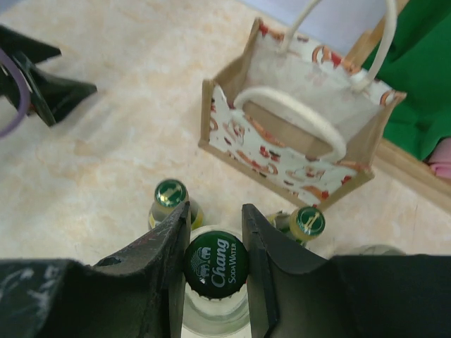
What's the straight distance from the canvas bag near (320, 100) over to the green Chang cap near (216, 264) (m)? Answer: About 0.371 m apart.
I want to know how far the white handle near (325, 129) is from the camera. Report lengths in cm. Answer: It's 20.7 cm away.
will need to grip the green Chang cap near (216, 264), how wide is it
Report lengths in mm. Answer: Around 26 mm across.
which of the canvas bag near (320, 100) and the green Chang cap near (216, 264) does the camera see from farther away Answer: I think the canvas bag.
